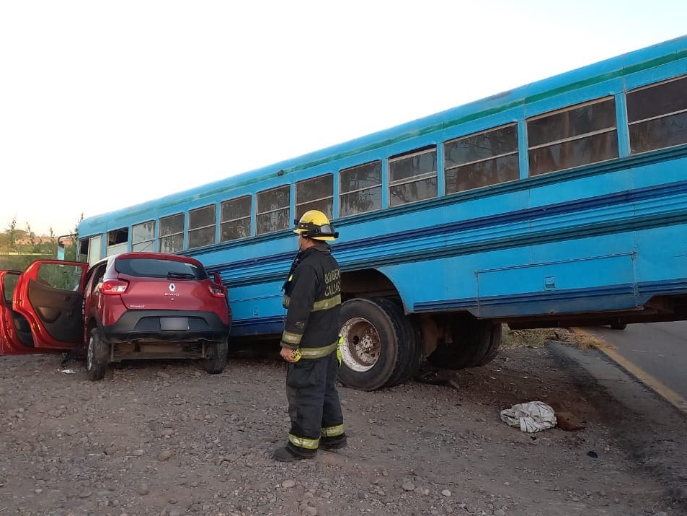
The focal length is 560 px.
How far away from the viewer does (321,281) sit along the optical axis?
12.9ft

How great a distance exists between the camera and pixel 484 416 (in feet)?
18.1

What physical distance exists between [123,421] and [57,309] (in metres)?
3.29

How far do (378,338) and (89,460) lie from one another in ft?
10.9

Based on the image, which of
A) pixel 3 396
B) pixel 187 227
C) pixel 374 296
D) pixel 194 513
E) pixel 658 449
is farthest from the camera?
pixel 187 227

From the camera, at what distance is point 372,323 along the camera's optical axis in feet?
20.5

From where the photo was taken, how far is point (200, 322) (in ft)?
21.5

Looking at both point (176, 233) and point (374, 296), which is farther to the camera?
point (176, 233)

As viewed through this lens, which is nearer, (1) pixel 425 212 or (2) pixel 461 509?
(2) pixel 461 509

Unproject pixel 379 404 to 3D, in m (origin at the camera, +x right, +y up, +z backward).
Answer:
(0.36, -1.48, -5.66)

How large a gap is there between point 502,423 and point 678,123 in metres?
2.98

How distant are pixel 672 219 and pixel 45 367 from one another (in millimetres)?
7237

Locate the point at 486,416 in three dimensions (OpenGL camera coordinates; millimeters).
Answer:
(1388, -1545, -5491)

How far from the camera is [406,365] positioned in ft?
20.0

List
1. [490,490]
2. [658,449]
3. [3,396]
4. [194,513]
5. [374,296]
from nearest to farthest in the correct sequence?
[194,513]
[490,490]
[658,449]
[3,396]
[374,296]

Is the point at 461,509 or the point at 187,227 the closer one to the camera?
the point at 461,509

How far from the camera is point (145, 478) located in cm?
347

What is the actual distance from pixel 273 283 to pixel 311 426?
3966mm

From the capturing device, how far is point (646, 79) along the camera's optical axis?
185 inches

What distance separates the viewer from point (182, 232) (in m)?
9.08

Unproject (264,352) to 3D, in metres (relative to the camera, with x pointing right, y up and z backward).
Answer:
(-1.28, -1.53, -9.02)

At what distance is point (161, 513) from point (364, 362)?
143 inches

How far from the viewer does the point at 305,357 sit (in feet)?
12.7
